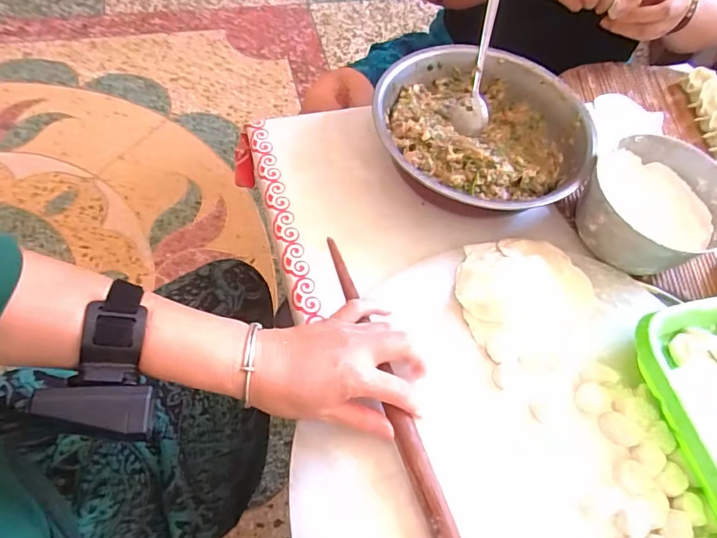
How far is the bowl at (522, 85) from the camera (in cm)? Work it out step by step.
Edge pixels: (374, 127), (594, 127)
Actual size ~ 25.4 cm
Apparent size = 594 - 374 = 220 px
Focal length ~ 470 px
Depth = focal length * actual size / apparent size = 470 * 25.4 / 220 = 54.3 cm
